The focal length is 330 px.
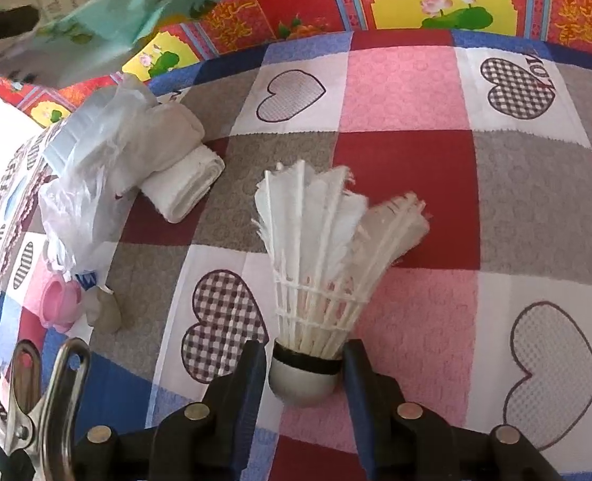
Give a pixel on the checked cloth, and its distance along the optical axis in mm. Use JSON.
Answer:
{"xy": [492, 206], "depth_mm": 129}

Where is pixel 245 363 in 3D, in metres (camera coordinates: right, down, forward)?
(-0.016, 0.039, 0.099)

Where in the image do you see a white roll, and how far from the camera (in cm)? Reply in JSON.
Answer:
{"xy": [182, 179], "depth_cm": 19.3}

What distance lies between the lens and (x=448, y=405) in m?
0.103

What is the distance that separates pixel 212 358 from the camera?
14.8cm

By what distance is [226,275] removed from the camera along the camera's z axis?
0.165m

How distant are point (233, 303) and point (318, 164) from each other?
3.38 inches

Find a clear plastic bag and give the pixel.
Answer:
(92, 173)

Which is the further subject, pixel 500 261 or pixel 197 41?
pixel 197 41

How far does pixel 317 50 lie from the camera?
0.227m

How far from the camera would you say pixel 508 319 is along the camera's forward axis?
10.7 centimetres

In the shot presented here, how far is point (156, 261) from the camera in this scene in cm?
19.0

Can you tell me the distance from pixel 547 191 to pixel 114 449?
0.190 meters

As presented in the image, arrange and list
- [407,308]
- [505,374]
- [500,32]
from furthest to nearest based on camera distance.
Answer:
[500,32], [407,308], [505,374]

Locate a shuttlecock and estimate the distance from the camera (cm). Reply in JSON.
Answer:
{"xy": [321, 276], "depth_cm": 10.7}

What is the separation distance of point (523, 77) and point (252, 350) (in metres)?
0.215

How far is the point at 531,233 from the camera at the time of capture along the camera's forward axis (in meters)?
0.117

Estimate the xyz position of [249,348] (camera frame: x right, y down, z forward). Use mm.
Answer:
(-16, 37, 108)

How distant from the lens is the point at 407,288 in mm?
130

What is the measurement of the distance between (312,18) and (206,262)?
0.216 meters

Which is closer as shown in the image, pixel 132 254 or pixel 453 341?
pixel 453 341
